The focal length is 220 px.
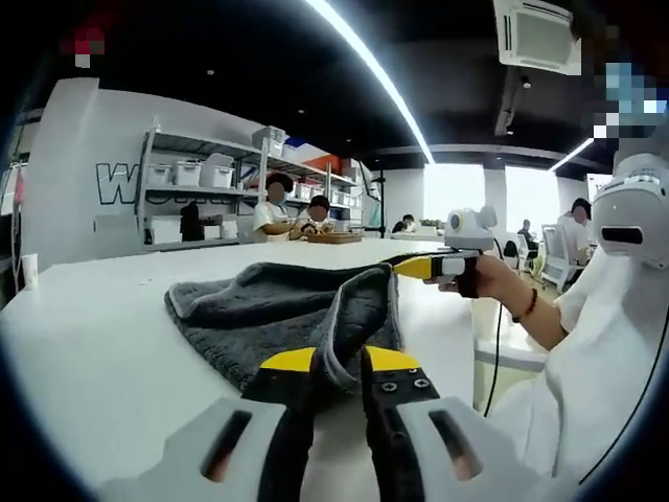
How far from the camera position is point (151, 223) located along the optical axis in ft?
5.385

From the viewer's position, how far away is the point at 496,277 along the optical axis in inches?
10.87

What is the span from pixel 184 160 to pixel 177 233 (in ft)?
3.207

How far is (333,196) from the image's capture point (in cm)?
429.9

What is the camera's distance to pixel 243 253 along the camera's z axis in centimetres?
89.7

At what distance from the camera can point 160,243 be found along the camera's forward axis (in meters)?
1.673

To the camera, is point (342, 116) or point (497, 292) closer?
point (497, 292)

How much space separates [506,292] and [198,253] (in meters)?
1.047

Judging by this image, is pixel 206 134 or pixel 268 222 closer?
pixel 268 222

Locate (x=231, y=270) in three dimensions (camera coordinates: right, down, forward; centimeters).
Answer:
(-29.1, 5.5, 55.2)

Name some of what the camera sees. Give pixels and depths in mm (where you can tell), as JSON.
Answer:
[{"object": "shelving", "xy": [199, 188], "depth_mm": 1851}, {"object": "white table", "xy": [94, 335]}]

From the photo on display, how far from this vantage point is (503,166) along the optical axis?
170.83 inches

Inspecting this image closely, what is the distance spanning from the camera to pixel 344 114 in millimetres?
3305

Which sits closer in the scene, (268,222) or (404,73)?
(268,222)

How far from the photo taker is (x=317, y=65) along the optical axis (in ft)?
6.414

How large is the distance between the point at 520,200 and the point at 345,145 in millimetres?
4768

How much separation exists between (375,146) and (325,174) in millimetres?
1975

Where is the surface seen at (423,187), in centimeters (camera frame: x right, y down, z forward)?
(235.7, -172.3, 561.9)
